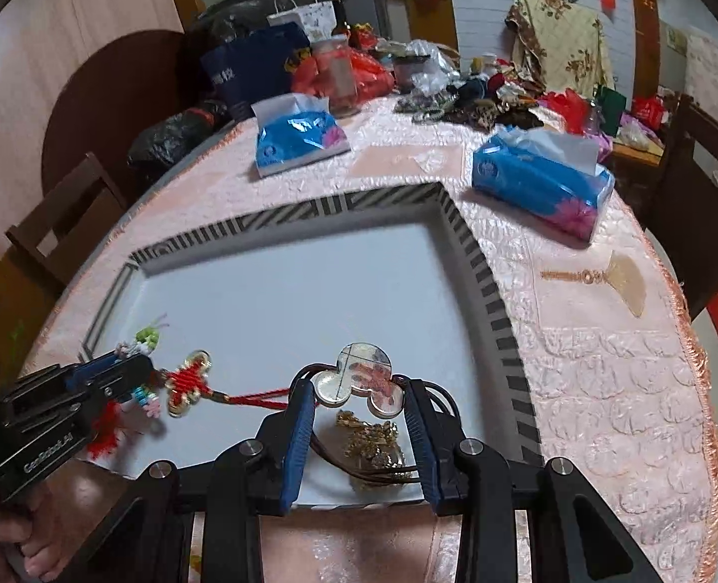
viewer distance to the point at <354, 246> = 25.5 cm.
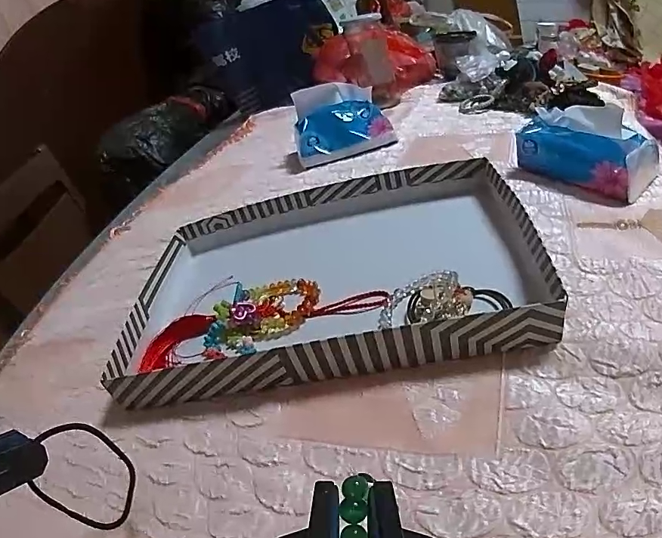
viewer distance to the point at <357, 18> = 71.7 cm.
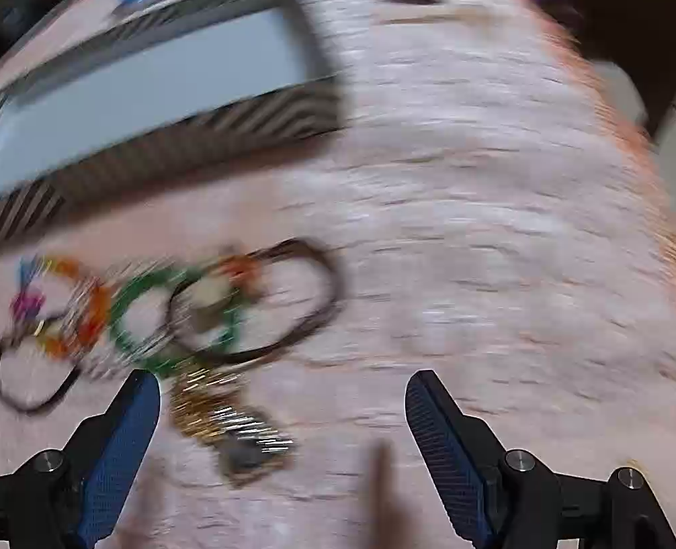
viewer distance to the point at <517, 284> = 16.7 cm.
